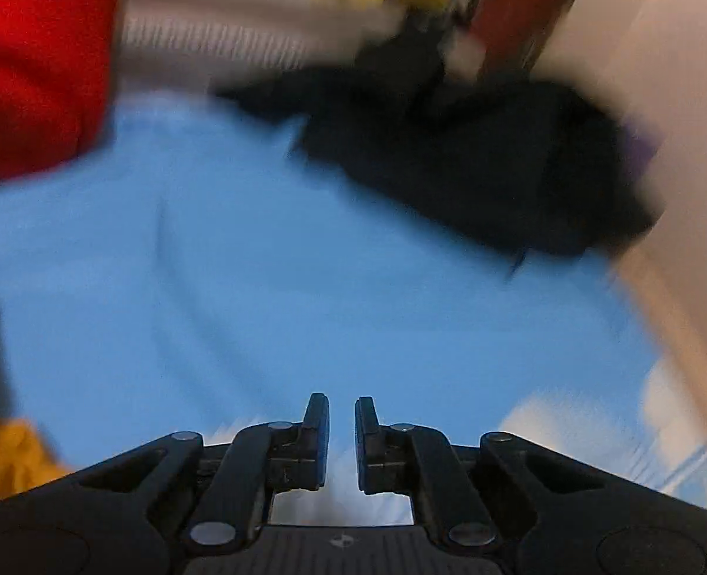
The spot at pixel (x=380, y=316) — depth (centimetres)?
It's roughly 41.5 centimetres from the lens.

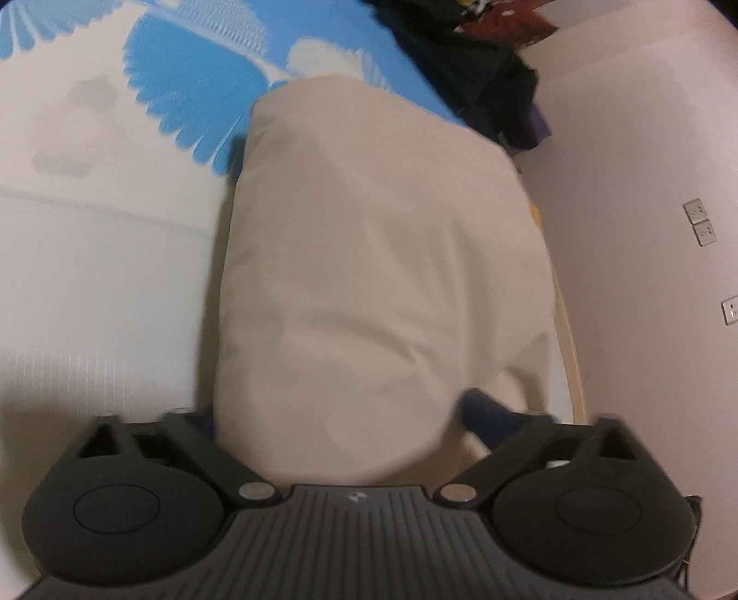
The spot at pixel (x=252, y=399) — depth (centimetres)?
It's roughly 10.1 centimetres from the lens.

